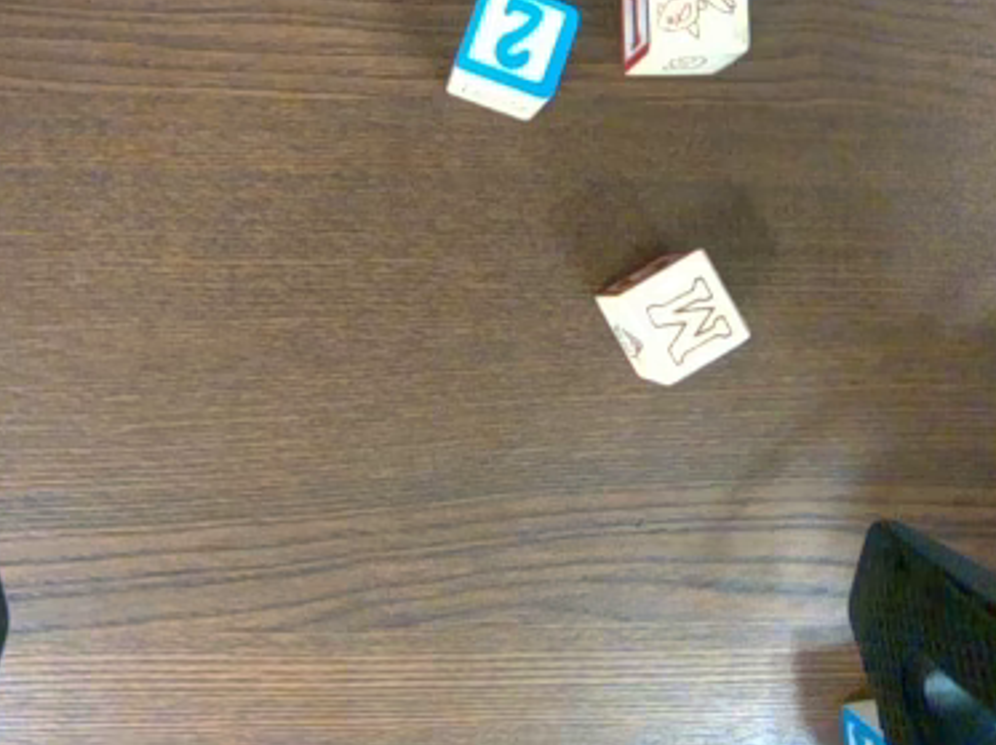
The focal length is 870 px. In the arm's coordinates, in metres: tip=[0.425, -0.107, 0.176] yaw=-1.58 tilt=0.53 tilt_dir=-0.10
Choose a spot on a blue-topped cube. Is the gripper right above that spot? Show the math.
Blue-topped cube: at (514, 54)
Going straight down, the gripper lands at: (398, 412)
Error right in the image ≈ 0.031 m
Error up in the image ≈ 0.107 m
Image right, in the arm's axes = (cos(yaw), sin(yaw)) = (cos(-1.58), sin(-1.58)) = (-0.009, -1.000)
Image up, in the arm's axes = (-sin(yaw), cos(yaw)) = (1.000, -0.009)
Move = error right × image right + error up × image up = 0.031 × (-0.009, -1.000) + 0.107 × (1.000, -0.009) = (0.107, -0.032) m
New position = tip + move = (0.425, -0.107) + (0.107, -0.032) = (0.532, -0.139) m
Distance to move = √(0.107² + (-0.032)²) = 0.112 m
Lined up (within 0.02 m)? 0.112 ≥ 0.02, so no
